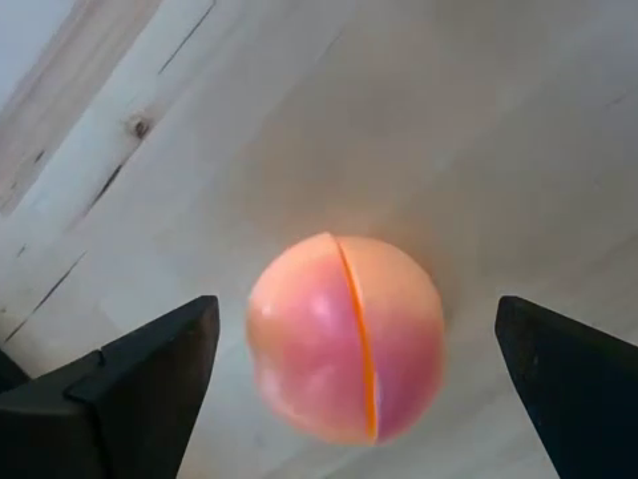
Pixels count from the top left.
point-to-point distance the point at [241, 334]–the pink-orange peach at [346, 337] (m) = 0.065
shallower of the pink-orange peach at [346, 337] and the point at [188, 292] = pink-orange peach at [346, 337]
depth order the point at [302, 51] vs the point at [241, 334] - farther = point at [241, 334]
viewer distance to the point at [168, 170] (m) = 0.139
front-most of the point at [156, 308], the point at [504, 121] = point at [504, 121]
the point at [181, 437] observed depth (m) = 0.085
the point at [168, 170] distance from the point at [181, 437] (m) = 0.084
